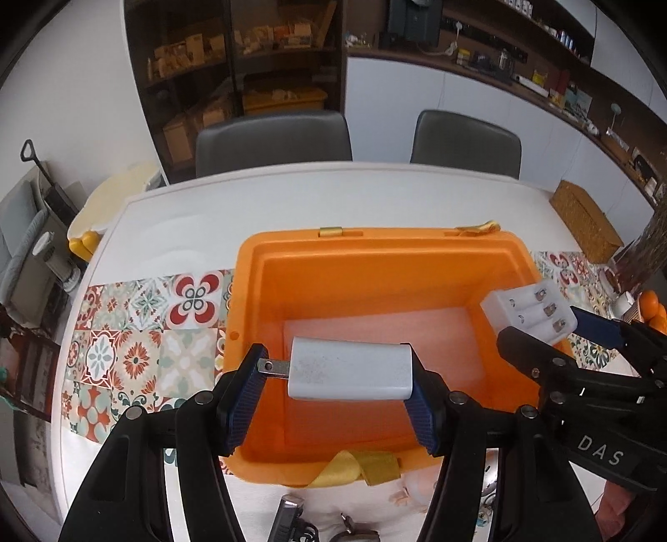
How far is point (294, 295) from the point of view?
26.7 centimetres

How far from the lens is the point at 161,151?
88.3 centimetres

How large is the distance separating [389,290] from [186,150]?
47.59 inches

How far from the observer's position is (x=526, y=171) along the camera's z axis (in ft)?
3.478

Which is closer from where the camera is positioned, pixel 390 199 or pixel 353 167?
pixel 390 199

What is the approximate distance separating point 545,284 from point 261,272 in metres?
0.228

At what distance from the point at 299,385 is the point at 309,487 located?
0.086 m

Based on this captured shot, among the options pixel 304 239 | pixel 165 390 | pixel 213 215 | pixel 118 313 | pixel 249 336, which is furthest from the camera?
pixel 213 215

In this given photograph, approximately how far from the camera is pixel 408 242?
224mm

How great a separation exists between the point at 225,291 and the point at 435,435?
348 mm

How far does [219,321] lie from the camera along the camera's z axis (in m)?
0.327

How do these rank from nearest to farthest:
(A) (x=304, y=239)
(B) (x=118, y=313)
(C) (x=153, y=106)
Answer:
1. (A) (x=304, y=239)
2. (B) (x=118, y=313)
3. (C) (x=153, y=106)

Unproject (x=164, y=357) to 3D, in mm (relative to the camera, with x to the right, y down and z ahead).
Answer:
(-230, 102, 292)

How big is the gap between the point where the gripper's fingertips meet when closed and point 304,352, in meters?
0.042

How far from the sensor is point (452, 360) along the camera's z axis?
28.9 cm

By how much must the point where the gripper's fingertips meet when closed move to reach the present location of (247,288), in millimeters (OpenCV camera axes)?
(-62, -31, 57)

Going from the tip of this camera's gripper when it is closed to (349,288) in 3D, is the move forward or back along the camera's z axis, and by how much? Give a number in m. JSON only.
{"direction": "forward", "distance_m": 0.137}

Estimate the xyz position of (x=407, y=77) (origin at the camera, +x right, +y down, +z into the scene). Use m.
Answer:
(0.287, -0.772, 0.697)

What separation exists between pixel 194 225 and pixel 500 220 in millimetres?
642

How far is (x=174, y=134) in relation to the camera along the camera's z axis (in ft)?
2.880

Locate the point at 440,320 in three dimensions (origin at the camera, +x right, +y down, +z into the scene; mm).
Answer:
(148, 50, 320)

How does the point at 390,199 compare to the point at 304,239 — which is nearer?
the point at 304,239

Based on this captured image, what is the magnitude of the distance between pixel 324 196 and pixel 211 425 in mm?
468

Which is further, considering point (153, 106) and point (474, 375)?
point (153, 106)

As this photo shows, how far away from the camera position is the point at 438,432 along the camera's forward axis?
0.204ft

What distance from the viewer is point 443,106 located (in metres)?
0.796

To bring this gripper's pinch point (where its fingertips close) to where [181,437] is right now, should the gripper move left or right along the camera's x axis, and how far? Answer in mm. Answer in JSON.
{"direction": "left", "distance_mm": 41}
